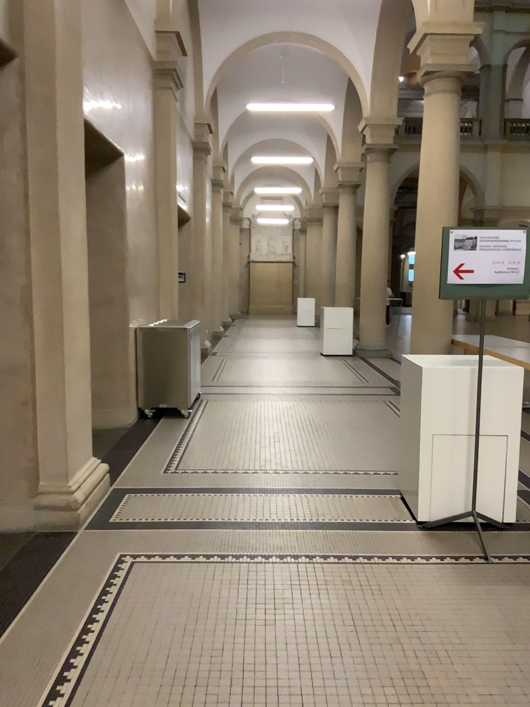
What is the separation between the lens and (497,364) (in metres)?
3.57

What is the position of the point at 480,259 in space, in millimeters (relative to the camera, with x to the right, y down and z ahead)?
(1204, -516, 3303)

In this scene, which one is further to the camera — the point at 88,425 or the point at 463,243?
the point at 88,425

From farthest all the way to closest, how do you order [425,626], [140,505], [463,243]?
[140,505] > [463,243] > [425,626]

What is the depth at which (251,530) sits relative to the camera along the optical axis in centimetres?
354

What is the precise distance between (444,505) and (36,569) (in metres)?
2.38

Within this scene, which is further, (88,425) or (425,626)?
(88,425)

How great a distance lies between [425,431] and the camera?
358cm

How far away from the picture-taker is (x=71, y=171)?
3.47 m

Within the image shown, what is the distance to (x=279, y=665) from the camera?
90.7 inches

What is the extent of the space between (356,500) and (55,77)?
3.25 m

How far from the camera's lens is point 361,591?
2859mm

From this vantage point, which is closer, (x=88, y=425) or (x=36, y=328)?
(x=36, y=328)

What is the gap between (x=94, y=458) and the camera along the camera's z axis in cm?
422

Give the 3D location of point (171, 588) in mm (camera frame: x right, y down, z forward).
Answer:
(-464, 1157, 2871)

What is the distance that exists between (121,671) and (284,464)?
2645 mm

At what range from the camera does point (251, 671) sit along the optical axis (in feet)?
7.45

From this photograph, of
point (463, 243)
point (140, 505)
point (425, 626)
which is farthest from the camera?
point (140, 505)

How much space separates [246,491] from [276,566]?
110 centimetres

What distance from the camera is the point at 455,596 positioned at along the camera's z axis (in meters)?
2.80

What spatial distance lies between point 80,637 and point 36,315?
1.81 m

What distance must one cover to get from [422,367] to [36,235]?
243 centimetres

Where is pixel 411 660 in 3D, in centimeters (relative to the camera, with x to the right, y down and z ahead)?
(58, 123, 234)
